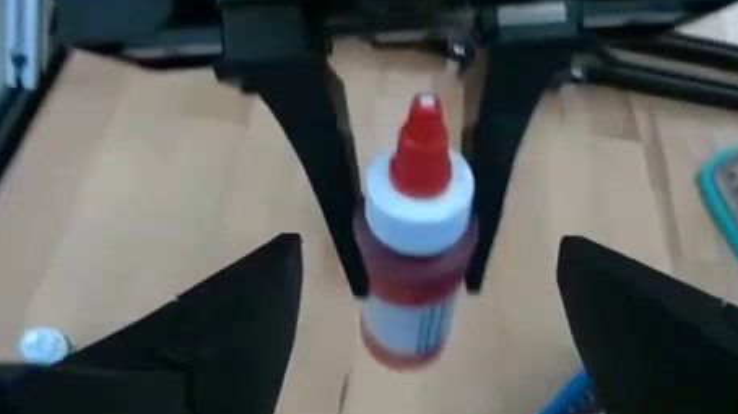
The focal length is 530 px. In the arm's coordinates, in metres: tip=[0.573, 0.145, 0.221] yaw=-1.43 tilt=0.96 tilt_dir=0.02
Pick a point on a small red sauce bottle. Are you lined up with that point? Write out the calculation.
Small red sauce bottle: pixel (416, 236)
Going straight down, the gripper lands at: (390, 336)
Offset right in the picture ≈ 0.000 m
Offset up in the picture ≈ 0.012 m
Picture right, in the arm's axes = (cos(yaw), sin(yaw)) = (cos(-1.43), sin(-1.43)) = (0.140, -0.990)
Picture up, in the arm's axes = (-sin(yaw), cos(yaw)) = (0.990, 0.140)
Move = offset right × picture right + offset up × picture up = 0.000 × (0.140, -0.990) + 0.012 × (0.990, 0.140) = (0.012, 0.002) m
Target = tip + move = (0.573, 0.145) + (0.012, 0.002) = (0.585, 0.147) m
Distance to move = √(0.012² + 0.002²) = 0.012 m
Lined up (within 0.02 m)? 0.012 < 0.02, so yes
